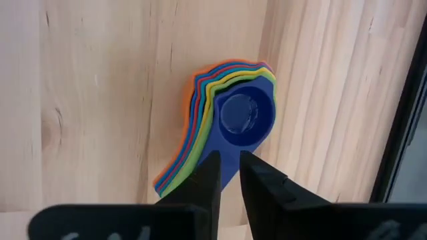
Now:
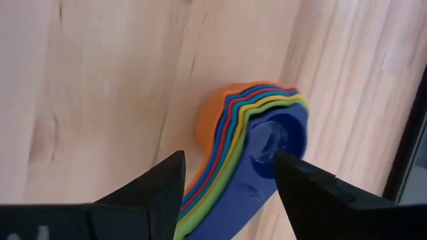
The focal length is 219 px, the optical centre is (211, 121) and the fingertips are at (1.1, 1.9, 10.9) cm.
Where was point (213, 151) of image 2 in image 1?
[189, 126]
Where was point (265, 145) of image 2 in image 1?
[237, 116]
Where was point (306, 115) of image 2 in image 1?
[272, 86]
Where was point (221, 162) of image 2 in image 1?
[195, 135]
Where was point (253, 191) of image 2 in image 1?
[227, 160]
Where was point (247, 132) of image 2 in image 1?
[214, 106]
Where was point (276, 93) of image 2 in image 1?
[241, 68]
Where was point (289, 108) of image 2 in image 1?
[254, 81]
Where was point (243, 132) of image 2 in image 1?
[211, 107]
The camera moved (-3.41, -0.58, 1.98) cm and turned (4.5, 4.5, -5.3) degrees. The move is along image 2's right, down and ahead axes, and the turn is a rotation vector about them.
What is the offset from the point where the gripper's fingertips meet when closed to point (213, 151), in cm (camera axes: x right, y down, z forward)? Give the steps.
Match in image 1: (189, 126)
Lens distortion: small
Corrected for the turn = (189, 126) rotated by (-4.5, -4.5, 5.3) degrees = (170, 141)
Parallax in x = 170 − 213 = -43 px
Pixels from centre = 170 − 211 = -41 px
Depth = (focal length × move right − pixels from centre × move ahead) ÷ parallax = (219 × (-3.41) − (-41) × 1.98) ÷ (-43) = (-746.79 − (-81.18)) ÷ (-43) = -665.61 ÷ (-43) = 15.5 cm
Right of the camera = (x − centre x) × depth ÷ focal length = (213 − 211) × 15.5 ÷ 219 = 0.1 cm
Down from the camera = (y − centre y) × depth ÷ focal length = (151 − 121) × 15.5 ÷ 219 = 2.1 cm
Offset = (right, down, depth) − fingertips = (0.1, 2.1, 15.5) − (1.1, 1.9, 10.9) = (-1.0, 0.2, 4.6) cm
If I closed now, would that point be between the fingertips? no
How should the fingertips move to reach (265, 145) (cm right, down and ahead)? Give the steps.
Match in image 1: (237, 116)
Lens distortion: small
Corrected for the turn = (237, 116) rotated by (-4.5, -4.5, 5.3) degrees = (219, 135)
Parallax in x = 219 − 265 = -46 px
Pixels from centre = 219 − 211 = 8 px
Depth = (focal length × move right − pixels from centre × move ahead) ÷ parallax = (219 × (-3.41) − 8 × 1.98) ÷ (-46) = (-746.79 − 15.84) ÷ (-46) = -762.63 ÷ (-46) = 16.6 cm
Right of the camera = (x − centre x) × depth ÷ focal length = (265 − 211) × 16.6 ÷ 219 = 4.1 cm
Down from the camera = (y − centre y) × depth ÷ focal length = (145 − 121) × 16.6 ÷ 219 = 1.8 cm
Offset = (right, down, depth) − fingertips = (4.1, 1.8, 16.6) − (1.1, 1.9, 10.9) = (3.0, -0.1, 5.7) cm
If I closed now, would that point be between the fingertips? no
